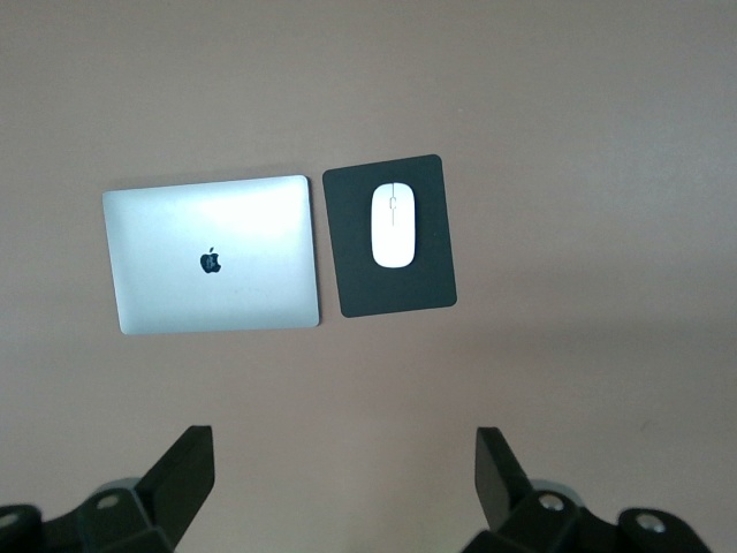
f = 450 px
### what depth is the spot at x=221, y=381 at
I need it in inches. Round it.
26

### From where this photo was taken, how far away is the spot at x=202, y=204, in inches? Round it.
25

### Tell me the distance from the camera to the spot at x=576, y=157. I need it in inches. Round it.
23

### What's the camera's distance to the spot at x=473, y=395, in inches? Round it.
25

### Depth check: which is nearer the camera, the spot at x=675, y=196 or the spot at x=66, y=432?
spot at x=675, y=196

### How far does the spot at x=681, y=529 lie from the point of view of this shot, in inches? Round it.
4

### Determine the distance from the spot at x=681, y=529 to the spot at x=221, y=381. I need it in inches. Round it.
26

